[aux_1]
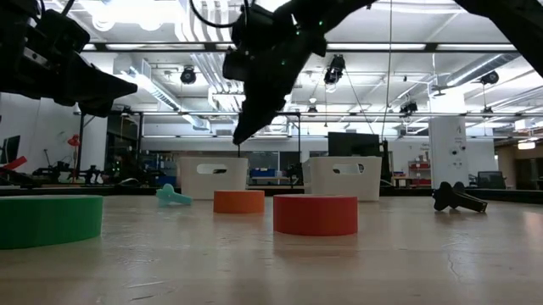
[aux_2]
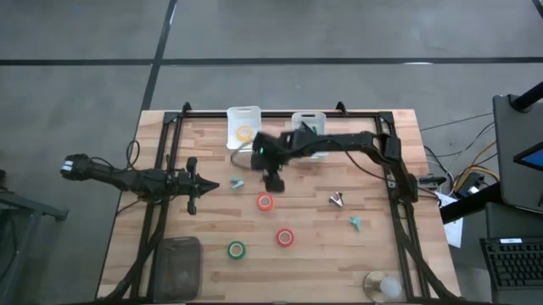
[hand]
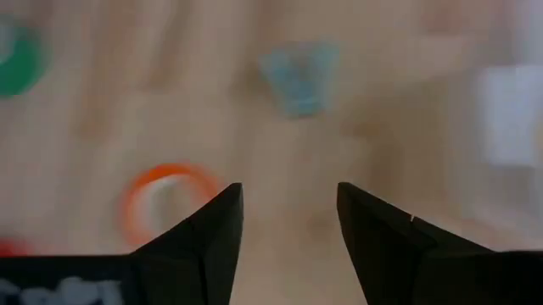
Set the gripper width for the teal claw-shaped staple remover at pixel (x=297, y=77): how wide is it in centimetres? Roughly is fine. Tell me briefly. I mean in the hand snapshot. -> Maybe 5 cm.
